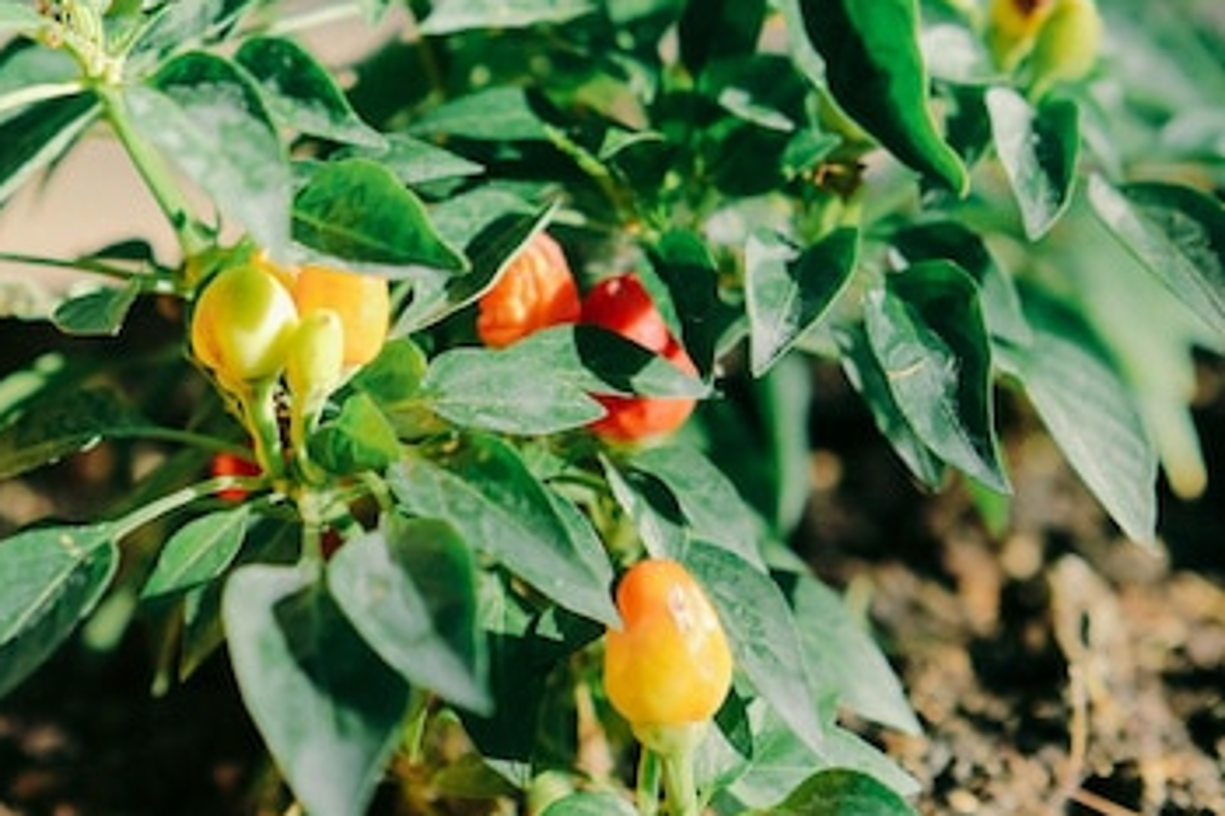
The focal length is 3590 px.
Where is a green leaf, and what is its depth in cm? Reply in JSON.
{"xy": [313, 695], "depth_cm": 52.0}
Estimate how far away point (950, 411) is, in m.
0.586
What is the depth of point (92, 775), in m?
0.752
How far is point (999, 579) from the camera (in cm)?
81.3
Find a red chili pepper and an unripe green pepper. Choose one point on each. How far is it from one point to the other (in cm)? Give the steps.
Red chili pepper: at (652, 337), depth ≈ 60.8 cm
Unripe green pepper: at (243, 327), depth ≈ 55.8 cm
Offset across the image ≈ 6.6 cm
Depth offset = 60.8 - 55.8 = 5.0 cm
Distance = √(offset across the image² + depth offset²) = √(6.6² + 5.0²) = 8.3 cm
